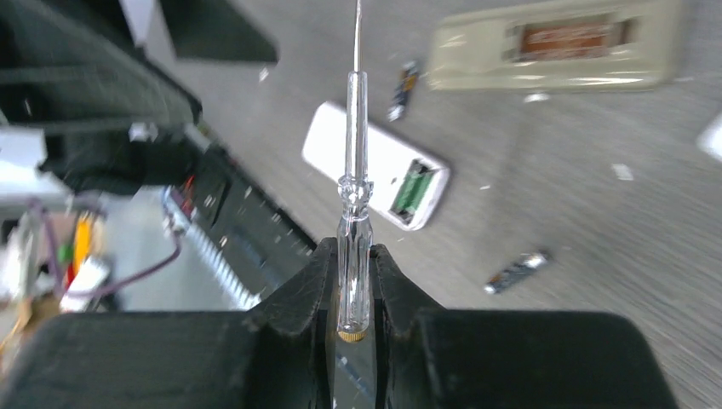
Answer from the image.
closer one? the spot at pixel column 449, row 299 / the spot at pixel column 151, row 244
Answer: I'd say the spot at pixel column 449, row 299.
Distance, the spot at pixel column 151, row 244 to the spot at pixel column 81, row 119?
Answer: My estimate is 18.7 inches.
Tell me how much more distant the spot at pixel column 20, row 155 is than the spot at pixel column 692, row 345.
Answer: I'd say 6.8 inches.
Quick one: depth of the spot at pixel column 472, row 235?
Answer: Approximately 9.9 inches.
